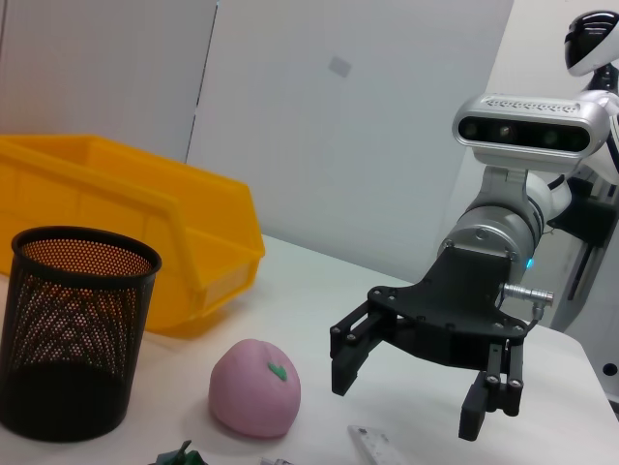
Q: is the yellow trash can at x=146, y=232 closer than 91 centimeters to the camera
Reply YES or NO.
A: YES
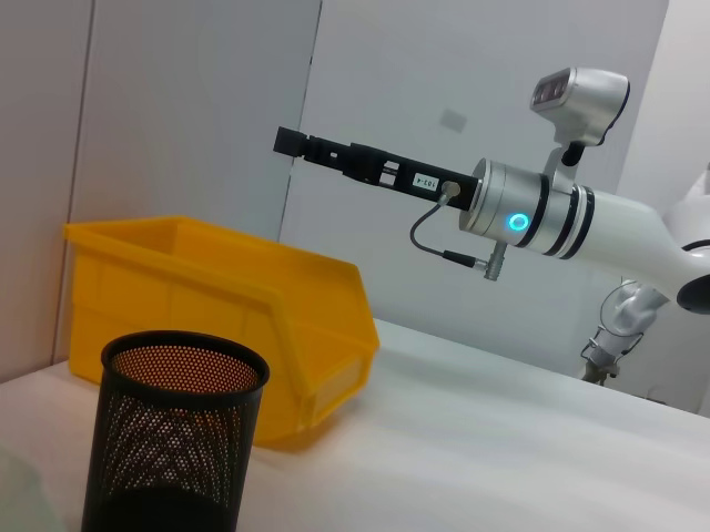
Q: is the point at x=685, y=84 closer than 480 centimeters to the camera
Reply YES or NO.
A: YES
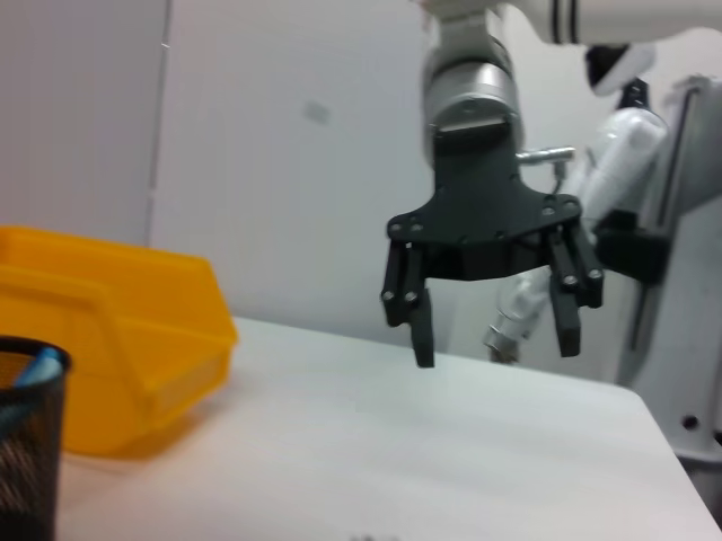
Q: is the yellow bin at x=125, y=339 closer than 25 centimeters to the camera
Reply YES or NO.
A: NO
